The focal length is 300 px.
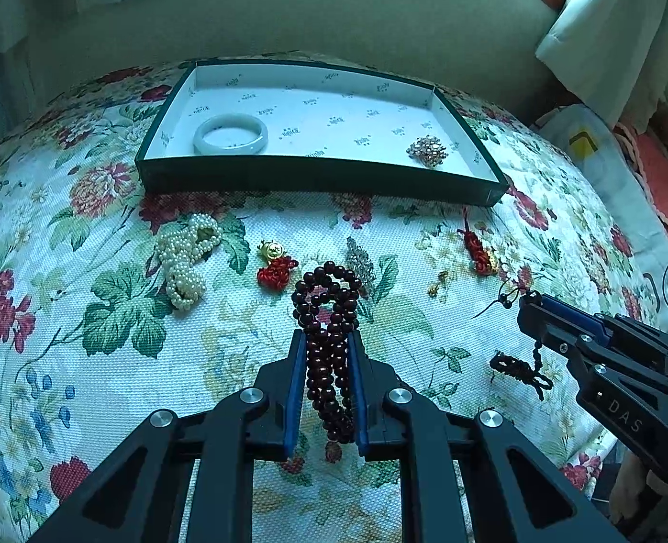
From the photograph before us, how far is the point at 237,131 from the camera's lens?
250 millimetres

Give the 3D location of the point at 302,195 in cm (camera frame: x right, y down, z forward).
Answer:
(-2.4, -5.9, 22.4)

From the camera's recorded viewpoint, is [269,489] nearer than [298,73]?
Yes

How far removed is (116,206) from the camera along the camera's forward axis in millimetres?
183

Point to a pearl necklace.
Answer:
(186,259)

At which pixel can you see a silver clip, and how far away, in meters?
(359,259), 0.194 meters

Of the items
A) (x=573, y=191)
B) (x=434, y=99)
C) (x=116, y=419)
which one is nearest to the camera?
(x=116, y=419)

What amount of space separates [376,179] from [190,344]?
178mm

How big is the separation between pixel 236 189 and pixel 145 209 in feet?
0.243

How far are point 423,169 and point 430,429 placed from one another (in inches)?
7.87

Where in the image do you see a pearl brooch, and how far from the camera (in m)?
(428, 149), 0.272 m

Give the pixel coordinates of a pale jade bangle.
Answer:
[230, 135]

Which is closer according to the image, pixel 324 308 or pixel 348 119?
pixel 324 308

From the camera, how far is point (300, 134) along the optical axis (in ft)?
0.868

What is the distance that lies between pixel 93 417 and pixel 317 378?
137 mm

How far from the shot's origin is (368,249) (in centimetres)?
21.0

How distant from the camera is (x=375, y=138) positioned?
288 millimetres

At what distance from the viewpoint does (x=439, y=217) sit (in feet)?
0.807

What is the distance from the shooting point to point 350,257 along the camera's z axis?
199 mm

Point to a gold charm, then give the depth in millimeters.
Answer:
[274, 250], 186 millimeters

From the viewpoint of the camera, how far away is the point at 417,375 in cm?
16.9

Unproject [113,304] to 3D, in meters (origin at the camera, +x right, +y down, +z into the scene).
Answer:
(-0.139, 0.021, 0.148)

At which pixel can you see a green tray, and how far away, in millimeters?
(318, 178), 216 millimeters
